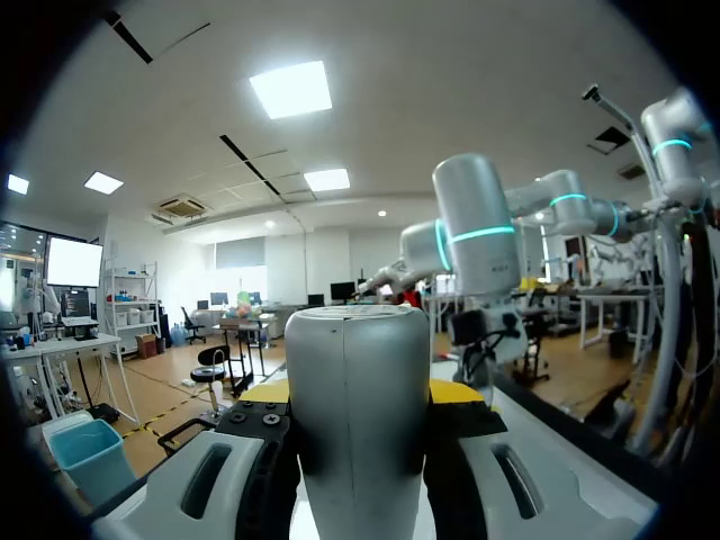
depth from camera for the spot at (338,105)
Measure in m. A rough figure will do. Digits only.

1.7

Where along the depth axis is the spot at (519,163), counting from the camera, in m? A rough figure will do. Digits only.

2.6

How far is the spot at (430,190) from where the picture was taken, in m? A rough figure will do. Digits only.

3.8

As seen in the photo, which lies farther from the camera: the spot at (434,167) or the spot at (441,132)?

spot at (434,167)

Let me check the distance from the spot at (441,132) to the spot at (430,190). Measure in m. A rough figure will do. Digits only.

1.7

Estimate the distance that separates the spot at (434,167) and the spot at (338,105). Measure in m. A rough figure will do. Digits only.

1.8

